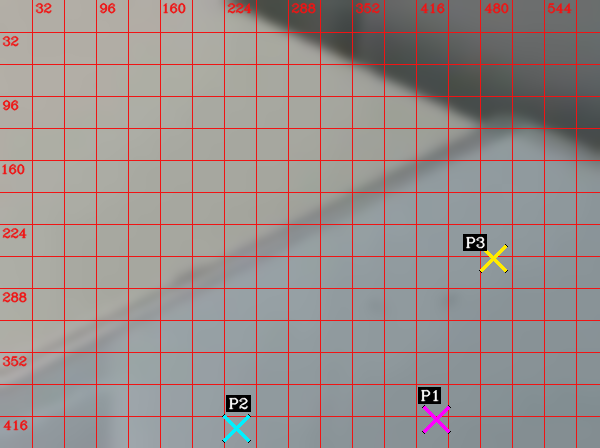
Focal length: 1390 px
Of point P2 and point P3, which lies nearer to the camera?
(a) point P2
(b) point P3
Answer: (a)
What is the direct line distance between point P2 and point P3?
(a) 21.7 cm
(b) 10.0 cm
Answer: (a)
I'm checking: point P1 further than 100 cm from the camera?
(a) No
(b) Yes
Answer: (a)
